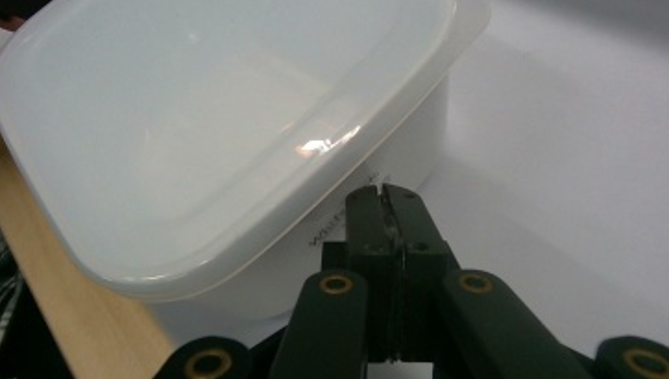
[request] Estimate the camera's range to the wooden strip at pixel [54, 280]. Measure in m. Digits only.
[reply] 0.183
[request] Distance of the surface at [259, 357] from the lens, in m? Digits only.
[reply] 0.062
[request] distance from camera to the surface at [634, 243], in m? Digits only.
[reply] 0.119
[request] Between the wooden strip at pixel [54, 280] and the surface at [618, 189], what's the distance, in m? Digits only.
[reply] 0.230
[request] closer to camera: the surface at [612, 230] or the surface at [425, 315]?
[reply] surface at [425, 315]
